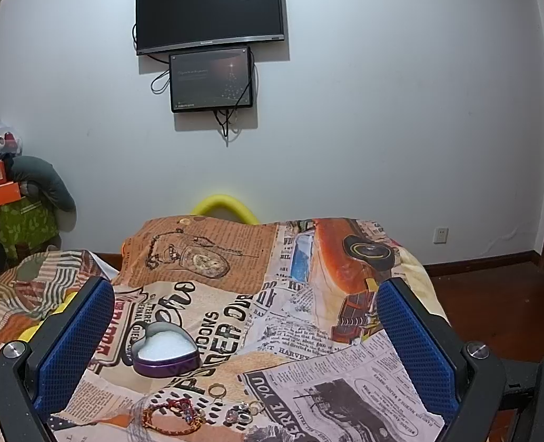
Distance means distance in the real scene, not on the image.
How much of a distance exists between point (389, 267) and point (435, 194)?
1.065 metres

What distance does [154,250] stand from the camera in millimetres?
804

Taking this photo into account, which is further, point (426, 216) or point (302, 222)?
point (426, 216)

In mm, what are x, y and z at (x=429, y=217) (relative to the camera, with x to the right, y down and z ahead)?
(883, -4, 1674)

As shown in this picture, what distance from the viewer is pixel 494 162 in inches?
61.48

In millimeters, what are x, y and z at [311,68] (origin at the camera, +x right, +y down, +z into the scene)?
(202, -727, 1441)

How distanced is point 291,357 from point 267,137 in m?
1.258

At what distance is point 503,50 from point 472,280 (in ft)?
4.546

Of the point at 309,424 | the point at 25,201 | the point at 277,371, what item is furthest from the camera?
the point at 25,201

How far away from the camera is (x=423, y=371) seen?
83mm

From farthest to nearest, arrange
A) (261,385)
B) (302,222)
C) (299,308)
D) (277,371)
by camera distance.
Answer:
1. (302,222)
2. (299,308)
3. (277,371)
4. (261,385)

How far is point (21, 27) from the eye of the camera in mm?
1325

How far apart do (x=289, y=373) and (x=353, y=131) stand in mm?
1343

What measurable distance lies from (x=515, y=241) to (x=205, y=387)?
2.183 metres

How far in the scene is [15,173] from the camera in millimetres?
1286

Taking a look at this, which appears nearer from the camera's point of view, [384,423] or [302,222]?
[384,423]

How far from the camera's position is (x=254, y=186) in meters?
1.636

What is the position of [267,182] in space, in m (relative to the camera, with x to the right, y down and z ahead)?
(-0.023, -0.193, 1.626)

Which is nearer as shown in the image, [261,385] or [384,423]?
[384,423]

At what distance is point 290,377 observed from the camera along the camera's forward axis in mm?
418

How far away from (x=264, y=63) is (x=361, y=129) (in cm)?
57.5

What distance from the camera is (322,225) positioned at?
97.1 cm

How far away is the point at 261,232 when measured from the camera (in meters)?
1.003
